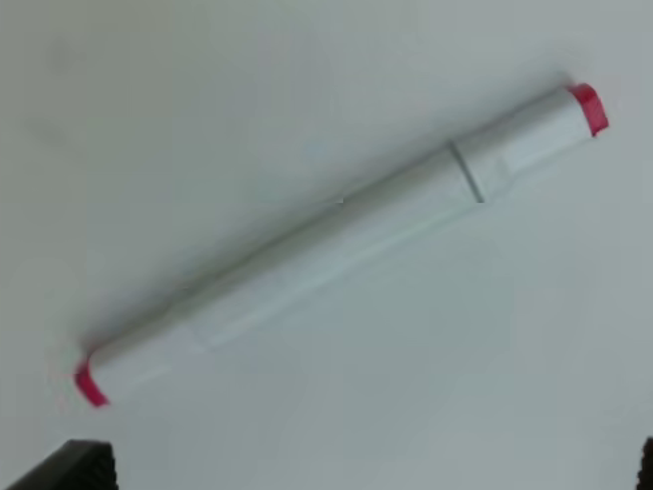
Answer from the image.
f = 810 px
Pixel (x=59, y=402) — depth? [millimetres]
242
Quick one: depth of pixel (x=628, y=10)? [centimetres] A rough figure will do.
21
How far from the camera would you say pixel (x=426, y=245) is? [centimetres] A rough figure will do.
23
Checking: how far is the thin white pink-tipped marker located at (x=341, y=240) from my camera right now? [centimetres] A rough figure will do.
23
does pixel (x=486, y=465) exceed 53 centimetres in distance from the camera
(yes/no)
No
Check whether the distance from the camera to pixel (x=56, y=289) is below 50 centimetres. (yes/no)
Yes
